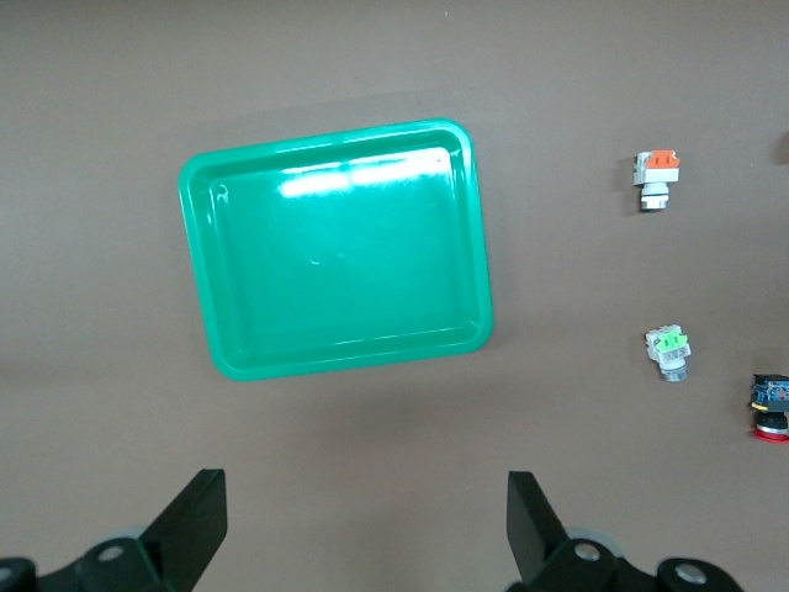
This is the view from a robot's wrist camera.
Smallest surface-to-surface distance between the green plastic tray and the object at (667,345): 7.4 inches
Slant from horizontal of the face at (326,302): 0 deg
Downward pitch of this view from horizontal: 82 deg
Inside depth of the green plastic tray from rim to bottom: 1.1 inches
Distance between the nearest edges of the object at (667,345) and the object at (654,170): 5.3 inches
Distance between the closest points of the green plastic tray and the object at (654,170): 7.1 inches
